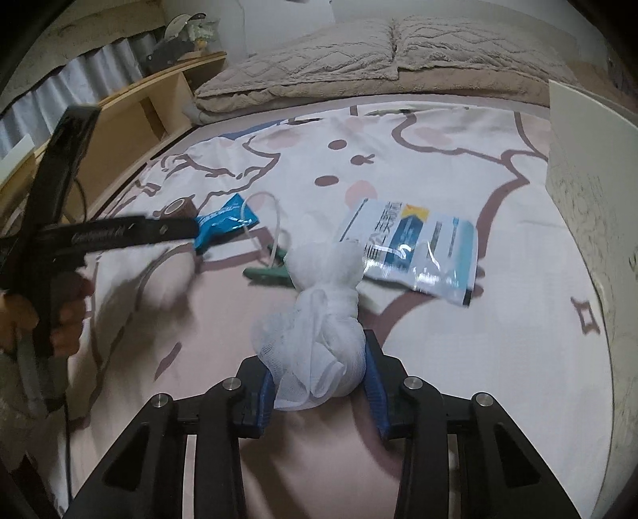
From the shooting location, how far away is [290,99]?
0.600 m

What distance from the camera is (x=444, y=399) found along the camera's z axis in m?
0.070

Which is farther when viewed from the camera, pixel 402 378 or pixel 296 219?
pixel 296 219

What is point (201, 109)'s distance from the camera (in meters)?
0.678

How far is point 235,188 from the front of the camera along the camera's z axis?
27.5 centimetres

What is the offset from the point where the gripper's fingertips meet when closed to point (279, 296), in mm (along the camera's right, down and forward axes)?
(-26, -23, 18)

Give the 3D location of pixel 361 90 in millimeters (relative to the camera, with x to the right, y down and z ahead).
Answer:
(110, -504, 530)

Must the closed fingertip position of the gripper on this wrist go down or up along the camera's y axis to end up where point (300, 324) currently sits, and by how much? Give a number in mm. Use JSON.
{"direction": "up", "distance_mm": 17}

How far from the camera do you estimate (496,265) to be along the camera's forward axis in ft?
0.395

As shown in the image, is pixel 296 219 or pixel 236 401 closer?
pixel 236 401

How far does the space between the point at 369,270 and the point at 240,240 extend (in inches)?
4.52

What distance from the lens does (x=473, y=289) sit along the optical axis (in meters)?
0.116

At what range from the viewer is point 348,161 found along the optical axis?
0.243 metres

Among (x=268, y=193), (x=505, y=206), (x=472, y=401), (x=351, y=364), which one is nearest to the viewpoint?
(x=472, y=401)

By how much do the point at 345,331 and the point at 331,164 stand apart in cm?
20.9

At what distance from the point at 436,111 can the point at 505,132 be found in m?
0.098

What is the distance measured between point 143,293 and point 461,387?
256 millimetres

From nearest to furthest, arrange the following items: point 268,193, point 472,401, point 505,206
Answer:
point 472,401, point 505,206, point 268,193

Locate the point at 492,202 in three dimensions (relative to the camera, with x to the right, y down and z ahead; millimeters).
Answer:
(137, -58, 155)

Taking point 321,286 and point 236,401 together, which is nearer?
point 236,401

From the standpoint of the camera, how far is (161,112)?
762 millimetres

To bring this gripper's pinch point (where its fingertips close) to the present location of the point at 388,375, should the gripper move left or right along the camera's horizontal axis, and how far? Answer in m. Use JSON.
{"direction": "right", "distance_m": 0.023}

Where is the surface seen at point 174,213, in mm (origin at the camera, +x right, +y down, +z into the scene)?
(-167, -69, 239)

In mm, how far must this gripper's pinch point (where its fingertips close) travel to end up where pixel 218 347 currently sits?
63

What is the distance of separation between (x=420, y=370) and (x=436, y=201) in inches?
5.11

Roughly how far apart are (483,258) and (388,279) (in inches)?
2.49

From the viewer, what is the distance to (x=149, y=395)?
11.9 cm
